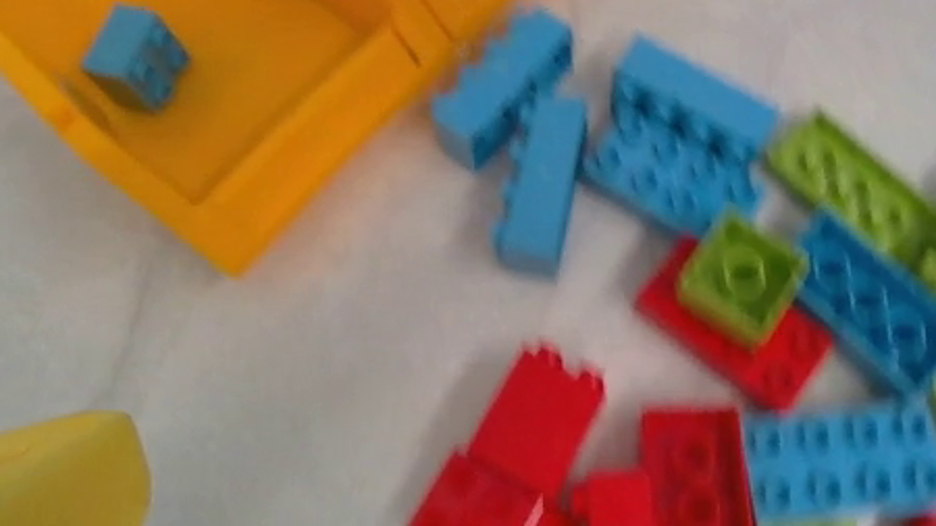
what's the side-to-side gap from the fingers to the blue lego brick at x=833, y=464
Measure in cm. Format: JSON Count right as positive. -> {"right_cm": 9.2}
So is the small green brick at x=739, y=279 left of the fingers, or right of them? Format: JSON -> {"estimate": "right"}
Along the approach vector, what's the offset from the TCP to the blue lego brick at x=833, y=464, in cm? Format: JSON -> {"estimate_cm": 12.2}
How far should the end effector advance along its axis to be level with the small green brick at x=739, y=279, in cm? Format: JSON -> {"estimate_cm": 15.7}
